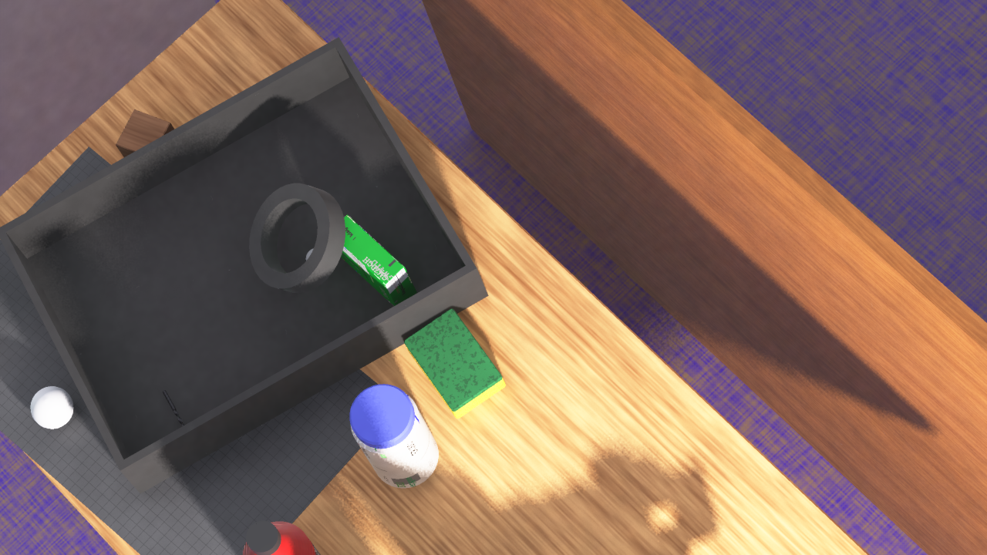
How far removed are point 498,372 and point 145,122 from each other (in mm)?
468

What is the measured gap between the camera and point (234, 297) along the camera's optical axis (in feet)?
9.719

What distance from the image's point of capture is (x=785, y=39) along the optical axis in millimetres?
3760

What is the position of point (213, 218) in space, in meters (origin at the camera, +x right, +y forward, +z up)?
(-0.288, 2.999, 0.061)

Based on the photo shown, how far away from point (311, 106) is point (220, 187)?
128 mm

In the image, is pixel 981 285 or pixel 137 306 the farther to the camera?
pixel 981 285

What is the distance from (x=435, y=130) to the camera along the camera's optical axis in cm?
378.9

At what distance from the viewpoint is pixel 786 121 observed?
371.7 centimetres

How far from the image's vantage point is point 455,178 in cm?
297.7

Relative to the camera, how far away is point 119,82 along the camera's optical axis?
3.500 m

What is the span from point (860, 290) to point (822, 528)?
236 mm

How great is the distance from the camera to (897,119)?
12.120 ft

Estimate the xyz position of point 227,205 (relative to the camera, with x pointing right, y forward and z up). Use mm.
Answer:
(-275, 3002, 74)

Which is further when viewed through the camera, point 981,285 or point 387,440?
point 981,285

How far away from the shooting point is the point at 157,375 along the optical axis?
2944 mm

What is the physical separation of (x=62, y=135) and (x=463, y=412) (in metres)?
0.842

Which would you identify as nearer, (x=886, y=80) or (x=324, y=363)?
(x=324, y=363)
